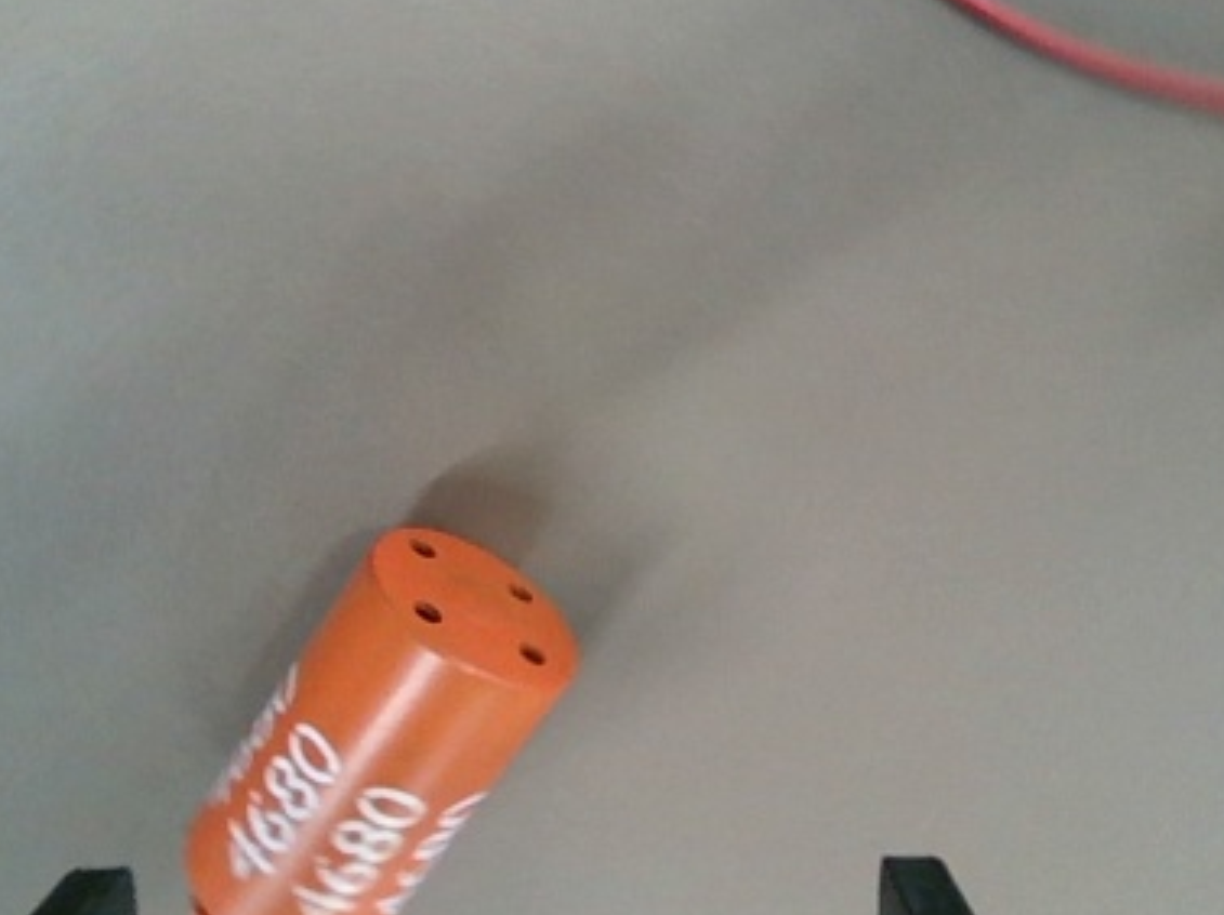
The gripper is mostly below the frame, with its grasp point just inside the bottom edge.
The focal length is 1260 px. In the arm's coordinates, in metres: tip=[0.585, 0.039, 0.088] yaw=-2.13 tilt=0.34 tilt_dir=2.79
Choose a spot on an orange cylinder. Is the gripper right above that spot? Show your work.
Orange cylinder: at (436, 663)
Where the gripper would land: (504, 526)
Gap right in the picture: about -0.012 m
Gap up in the picture: about -0.004 m
Picture right, in the arm's axes = (cos(yaw), sin(yaw)) = (cos(-2.13), sin(-2.13)) = (-0.531, -0.848)
Picture up, in the arm's axes = (-sin(yaw), cos(yaw)) = (0.848, -0.531)
Move = gap right * picture right + gap up * picture up = -0.012 * (-0.531, -0.848) + (-0.004) * (0.848, -0.531) = (0.003, 0.012) m
Target = tip + move = (0.585, 0.039) + (0.003, 0.012) = (0.588, 0.051) m
Length of the move = sqrt(0.003^2 + 0.012^2) = 0.012 m
Lined up (within 0.02 m)? 0.012 < 0.02, so yes
